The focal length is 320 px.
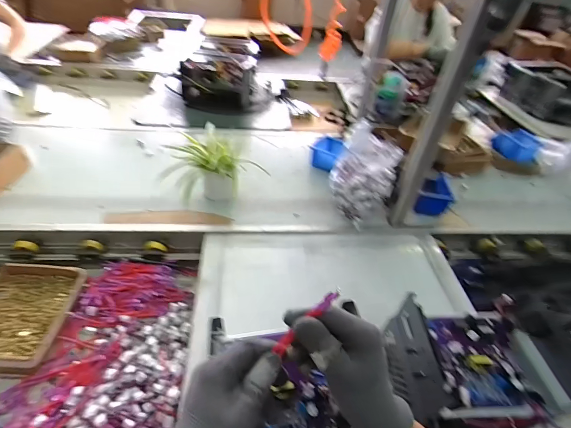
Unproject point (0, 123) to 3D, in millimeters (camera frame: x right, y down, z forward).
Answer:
(-927, -296, 1052)

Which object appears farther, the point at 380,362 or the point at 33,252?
the point at 33,252

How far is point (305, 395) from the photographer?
396 mm

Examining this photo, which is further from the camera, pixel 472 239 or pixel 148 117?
pixel 148 117

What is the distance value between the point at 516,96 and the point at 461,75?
1294 mm

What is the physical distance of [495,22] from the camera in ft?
1.795

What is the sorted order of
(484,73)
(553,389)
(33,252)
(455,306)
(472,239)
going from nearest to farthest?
(553,389) < (455,306) < (33,252) < (472,239) < (484,73)

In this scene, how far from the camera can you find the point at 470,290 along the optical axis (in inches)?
29.60

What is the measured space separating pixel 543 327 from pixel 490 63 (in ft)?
6.590

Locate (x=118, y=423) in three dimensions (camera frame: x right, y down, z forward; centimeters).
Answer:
(-27.5, 34.7, 53.5)

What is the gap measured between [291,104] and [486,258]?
1.155 m

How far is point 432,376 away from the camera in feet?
1.323

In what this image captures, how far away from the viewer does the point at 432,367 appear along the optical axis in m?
0.404

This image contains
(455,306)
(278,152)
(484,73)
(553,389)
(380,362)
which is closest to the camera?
(380,362)

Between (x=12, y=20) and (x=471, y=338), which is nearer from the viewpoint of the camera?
(x=471, y=338)

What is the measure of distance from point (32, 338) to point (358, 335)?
66.8 cm

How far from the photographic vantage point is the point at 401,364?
47.4 centimetres

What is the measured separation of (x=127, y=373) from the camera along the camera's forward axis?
595 mm

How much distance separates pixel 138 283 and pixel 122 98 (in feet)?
3.983

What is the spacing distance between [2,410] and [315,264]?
25.41 inches

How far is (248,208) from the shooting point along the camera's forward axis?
90.8cm

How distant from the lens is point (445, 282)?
0.755 m

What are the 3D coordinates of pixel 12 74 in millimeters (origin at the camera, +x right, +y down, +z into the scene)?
(-1260, -645, 1492)
